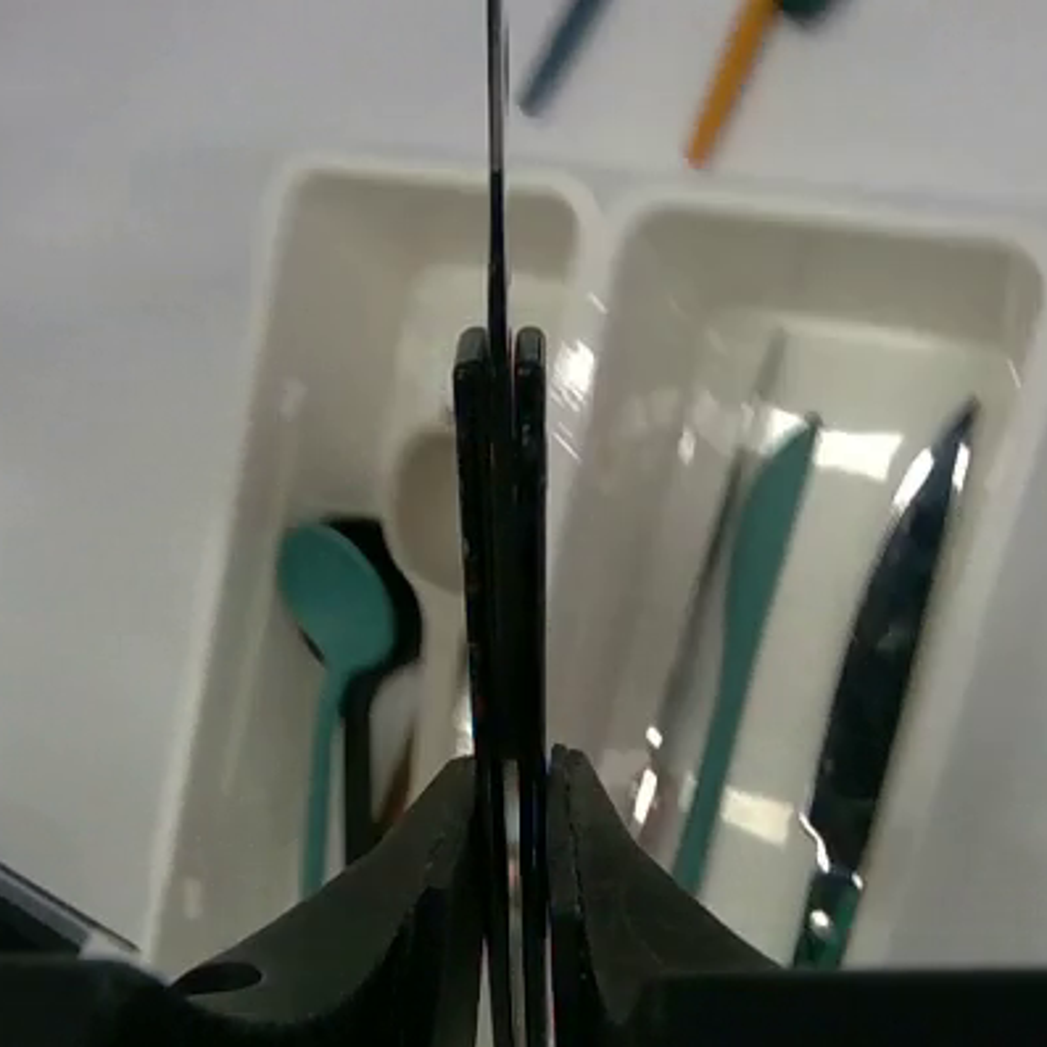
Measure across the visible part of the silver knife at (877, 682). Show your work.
True size ≈ 1.7 cm
Endpoints: (839, 673), (908, 690)
Size in pixels = √((908 - 839)² + (690 - 673)²) = 71 px
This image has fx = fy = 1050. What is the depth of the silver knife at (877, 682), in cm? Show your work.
Depth = focal length · true size / size in pixels = 1050 · 1.7 / 71 = 25.1 cm
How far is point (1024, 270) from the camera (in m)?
0.192
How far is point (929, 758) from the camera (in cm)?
19.8
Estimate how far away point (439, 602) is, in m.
0.271
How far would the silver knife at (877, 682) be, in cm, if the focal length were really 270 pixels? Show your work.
Depth = focal length · true size / size in pixels = 270 · 1.7 / 71 = 6.5 cm
